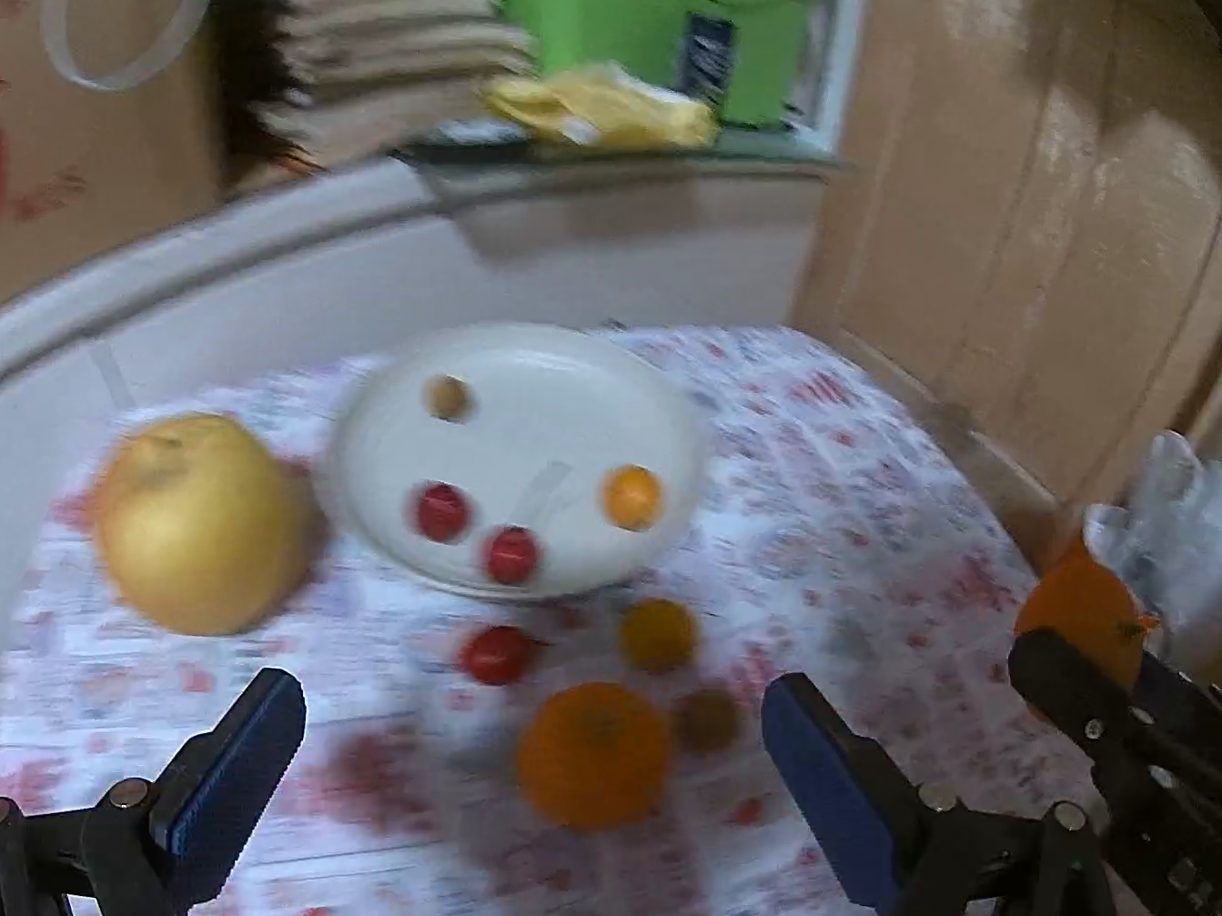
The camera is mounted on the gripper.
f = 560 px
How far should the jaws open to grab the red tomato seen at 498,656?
2.4cm
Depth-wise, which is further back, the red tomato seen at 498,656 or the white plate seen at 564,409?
The white plate
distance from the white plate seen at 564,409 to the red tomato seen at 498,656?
16.0cm
